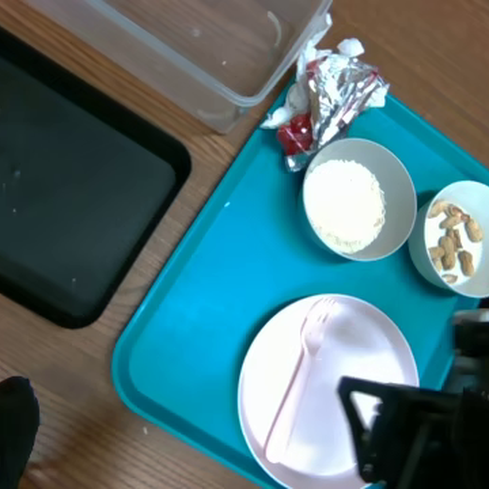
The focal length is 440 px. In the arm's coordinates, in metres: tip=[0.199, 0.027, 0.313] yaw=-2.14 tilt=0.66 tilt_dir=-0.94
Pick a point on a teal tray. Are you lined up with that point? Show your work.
Teal tray: pixel (250, 264)
Where the gripper would land if it went straight down: (149, 332)
Offset right in the picture ≈ 0.094 m
Offset up in the picture ≈ 0.066 m
Picture right, in the arm's axes = (cos(yaw), sin(yaw)) = (cos(-2.14), sin(-2.14)) = (-0.539, -0.842)
Picture up, in the arm's axes = (-sin(yaw), cos(yaw)) = (0.842, -0.539)
Move = offset right * picture right + offset up * picture up = 0.094 * (-0.539, -0.842) + 0.066 * (0.842, -0.539) = (0.005, -0.115) m
Goal = tip + move = (0.199, 0.027) + (0.005, -0.115) = (0.204, -0.088) m
Length of the move = sqrt(0.005^2 + (-0.115)^2) = 0.115 m
Lined up (within 0.02 m)? 0.115 >= 0.02, so no
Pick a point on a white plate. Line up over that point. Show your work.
White plate: pixel (364, 352)
Where the gripper would land if it went straight down: (149, 332)
Offset right in the picture ≈ 0.210 m
Offset up in the picture ≈ -0.020 m
Picture right, in the arm's axes = (cos(yaw), sin(yaw)) = (cos(-2.14), sin(-2.14)) = (-0.539, -0.842)
Picture up, in the arm's axes = (-sin(yaw), cos(yaw)) = (0.842, -0.539)
Move = offset right * picture right + offset up * picture up = 0.210 * (-0.539, -0.842) + (-0.020) * (0.842, -0.539) = (-0.130, -0.166) m
Goal = tip + move = (0.199, 0.027) + (-0.130, -0.166) = (0.069, -0.139) m
Length of the move = sqrt((-0.130)^2 + (-0.166)^2) = 0.211 m
Lined up to begin with (within 0.02 m)? 0.211 >= 0.02, so no
